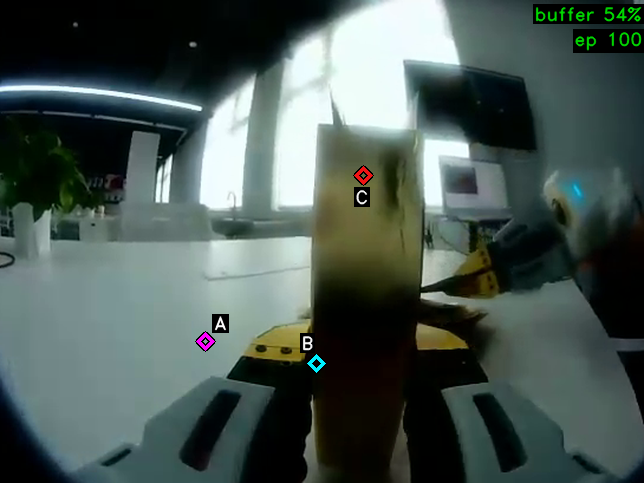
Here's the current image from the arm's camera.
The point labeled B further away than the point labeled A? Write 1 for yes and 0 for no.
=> 0
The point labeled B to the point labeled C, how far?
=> 2.7 in
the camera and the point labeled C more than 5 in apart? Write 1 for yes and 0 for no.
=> 0
